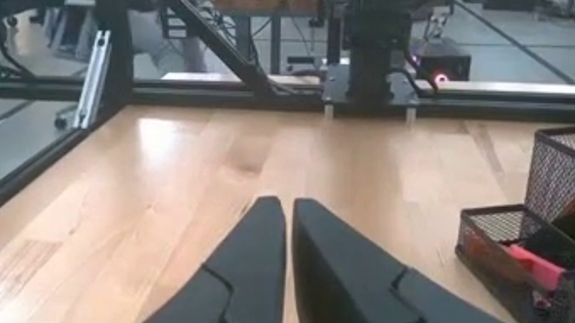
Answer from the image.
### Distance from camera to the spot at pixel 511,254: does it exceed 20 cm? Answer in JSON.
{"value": true}

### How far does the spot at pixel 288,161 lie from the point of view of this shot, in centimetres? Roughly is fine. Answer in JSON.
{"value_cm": 61}

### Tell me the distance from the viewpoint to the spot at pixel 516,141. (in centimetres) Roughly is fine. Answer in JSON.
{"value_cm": 68}

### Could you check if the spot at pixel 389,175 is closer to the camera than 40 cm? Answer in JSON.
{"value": false}

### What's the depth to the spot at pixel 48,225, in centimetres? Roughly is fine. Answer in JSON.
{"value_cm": 47}

